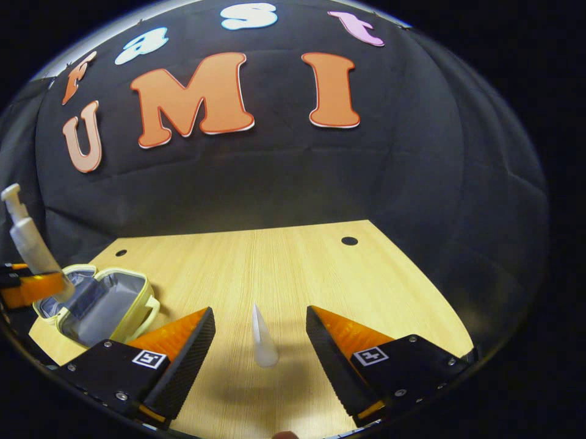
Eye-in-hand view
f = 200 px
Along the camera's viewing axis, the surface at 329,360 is 8.5 centimeters out.
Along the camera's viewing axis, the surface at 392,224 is 71.1 centimeters out.
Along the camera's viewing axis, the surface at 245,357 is 24.2 centimeters out.
